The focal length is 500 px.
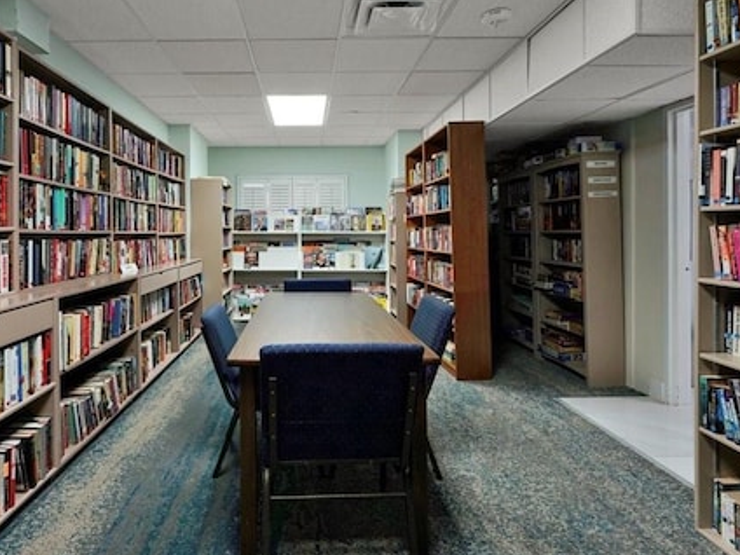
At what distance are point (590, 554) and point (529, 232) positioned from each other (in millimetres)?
3724

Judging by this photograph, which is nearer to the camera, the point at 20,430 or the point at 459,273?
the point at 20,430

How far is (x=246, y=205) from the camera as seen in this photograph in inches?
289

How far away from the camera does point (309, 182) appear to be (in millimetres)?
7407

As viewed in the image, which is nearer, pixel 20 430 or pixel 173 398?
pixel 20 430

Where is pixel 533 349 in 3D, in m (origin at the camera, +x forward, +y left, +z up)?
(5.50, -1.62, -0.72)

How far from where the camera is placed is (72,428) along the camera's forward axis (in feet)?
8.59

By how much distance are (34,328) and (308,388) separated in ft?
4.56

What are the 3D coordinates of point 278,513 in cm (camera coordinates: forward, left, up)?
(232, 43, -107)

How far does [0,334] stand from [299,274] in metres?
5.22

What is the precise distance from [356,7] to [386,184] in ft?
14.9

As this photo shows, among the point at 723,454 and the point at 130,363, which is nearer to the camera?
the point at 723,454

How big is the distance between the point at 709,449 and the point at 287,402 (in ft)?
6.04

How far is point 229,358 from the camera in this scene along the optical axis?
1890mm

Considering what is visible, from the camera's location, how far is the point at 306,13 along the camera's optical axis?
2960 mm

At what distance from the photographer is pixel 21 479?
7.03ft

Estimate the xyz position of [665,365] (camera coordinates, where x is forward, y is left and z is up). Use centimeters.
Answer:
(408, -212, -63)

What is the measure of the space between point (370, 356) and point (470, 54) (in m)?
2.99

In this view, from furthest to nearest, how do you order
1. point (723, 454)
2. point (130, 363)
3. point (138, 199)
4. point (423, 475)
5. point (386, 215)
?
point (386, 215)
point (138, 199)
point (130, 363)
point (723, 454)
point (423, 475)

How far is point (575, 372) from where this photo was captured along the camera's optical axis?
4.75 m

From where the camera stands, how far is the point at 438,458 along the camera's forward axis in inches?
117

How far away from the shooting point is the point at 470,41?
357 centimetres

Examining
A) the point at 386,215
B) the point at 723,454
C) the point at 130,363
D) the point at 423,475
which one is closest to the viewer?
the point at 423,475
